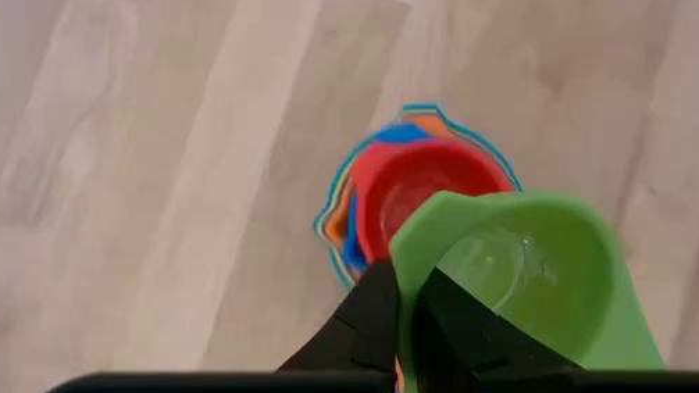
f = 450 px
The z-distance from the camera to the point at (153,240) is 24.9 cm.
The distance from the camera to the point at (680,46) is 24.2 cm.
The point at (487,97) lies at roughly 24.6 cm from the camera.
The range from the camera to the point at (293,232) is 24.5 cm.
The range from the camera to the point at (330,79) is 25.2 cm.
